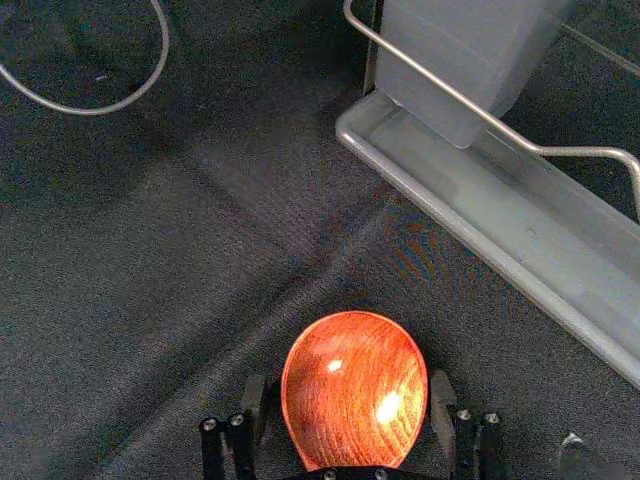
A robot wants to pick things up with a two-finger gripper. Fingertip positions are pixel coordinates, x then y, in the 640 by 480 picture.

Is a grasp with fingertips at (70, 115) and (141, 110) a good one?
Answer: No

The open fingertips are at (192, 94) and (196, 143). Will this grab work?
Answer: No

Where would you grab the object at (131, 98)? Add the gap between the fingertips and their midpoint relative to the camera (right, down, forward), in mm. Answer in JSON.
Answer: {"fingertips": [[31, 115], [180, 110]], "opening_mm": 86, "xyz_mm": [-122, -73, 224]}

